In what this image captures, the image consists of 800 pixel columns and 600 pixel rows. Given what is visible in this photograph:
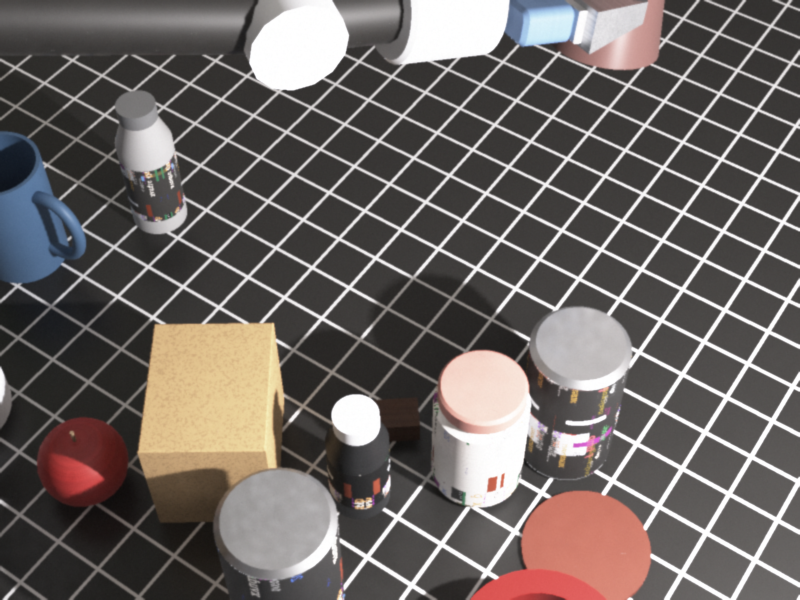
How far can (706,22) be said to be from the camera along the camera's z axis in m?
1.195

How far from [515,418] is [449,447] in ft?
0.169

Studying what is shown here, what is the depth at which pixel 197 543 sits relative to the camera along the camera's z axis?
87.2 centimetres

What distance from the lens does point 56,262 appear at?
101.5 cm

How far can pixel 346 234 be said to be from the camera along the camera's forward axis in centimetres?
104.0

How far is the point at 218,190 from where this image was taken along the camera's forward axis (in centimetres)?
106.9

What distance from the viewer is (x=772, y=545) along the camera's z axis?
0.870 meters

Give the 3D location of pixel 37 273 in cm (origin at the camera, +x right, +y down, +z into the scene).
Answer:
(-28.4, -2.1, 100.7)

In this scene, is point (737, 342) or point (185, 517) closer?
point (185, 517)

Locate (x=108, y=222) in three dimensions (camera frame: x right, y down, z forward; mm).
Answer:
(-238, -63, 1049)

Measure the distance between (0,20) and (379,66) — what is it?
0.528m

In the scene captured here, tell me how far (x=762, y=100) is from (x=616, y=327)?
15.78 inches

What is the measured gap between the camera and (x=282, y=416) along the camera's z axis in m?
0.928

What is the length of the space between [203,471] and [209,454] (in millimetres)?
22

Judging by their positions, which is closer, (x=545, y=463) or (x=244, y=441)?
(x=244, y=441)

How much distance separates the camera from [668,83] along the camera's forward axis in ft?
3.759
